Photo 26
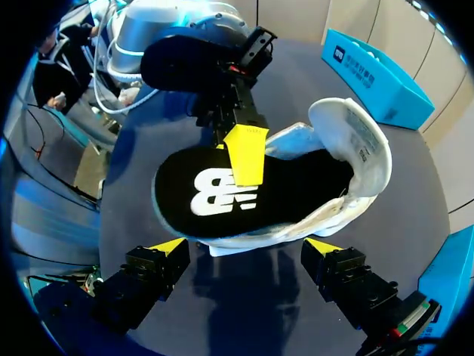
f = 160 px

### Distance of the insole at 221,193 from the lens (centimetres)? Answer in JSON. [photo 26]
{"result_cm": 9.6}

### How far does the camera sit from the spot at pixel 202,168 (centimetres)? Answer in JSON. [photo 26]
{"result_cm": 9.5}

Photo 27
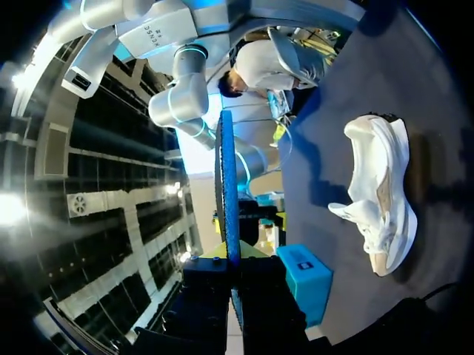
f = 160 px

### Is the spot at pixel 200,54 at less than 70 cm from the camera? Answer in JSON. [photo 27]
{"result": true}

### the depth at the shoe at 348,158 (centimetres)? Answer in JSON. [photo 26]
{"result_cm": 10.1}

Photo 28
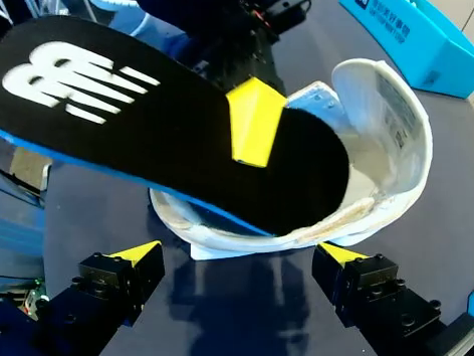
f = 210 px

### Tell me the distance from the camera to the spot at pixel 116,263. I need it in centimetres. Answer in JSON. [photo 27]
{"result_cm": 274.3}

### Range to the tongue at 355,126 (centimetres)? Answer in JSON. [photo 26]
{"result_cm": 7.4}

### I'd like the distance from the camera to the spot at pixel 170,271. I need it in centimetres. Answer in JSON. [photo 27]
{"result_cm": 505.8}

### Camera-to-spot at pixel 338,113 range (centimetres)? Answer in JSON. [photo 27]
{"result_cm": 33.9}

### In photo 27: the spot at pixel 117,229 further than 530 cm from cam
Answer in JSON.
{"result": false}

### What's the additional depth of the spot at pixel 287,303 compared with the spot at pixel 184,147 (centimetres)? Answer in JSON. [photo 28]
{"result_cm": 9.8}

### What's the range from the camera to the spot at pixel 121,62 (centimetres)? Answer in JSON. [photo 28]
{"result_cm": 6.2}

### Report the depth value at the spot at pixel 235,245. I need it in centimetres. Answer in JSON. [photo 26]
{"result_cm": 11.6}

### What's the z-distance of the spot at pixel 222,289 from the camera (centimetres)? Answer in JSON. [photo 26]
{"result_cm": 16.9}

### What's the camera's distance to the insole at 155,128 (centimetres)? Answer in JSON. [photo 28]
{"result_cm": 7.3}

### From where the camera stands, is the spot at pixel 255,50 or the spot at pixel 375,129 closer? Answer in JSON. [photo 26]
{"result": "spot at pixel 375,129"}

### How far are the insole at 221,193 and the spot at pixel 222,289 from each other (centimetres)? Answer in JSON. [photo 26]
{"result_cm": 15.2}

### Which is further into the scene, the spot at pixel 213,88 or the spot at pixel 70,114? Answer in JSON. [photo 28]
{"result": "spot at pixel 213,88"}

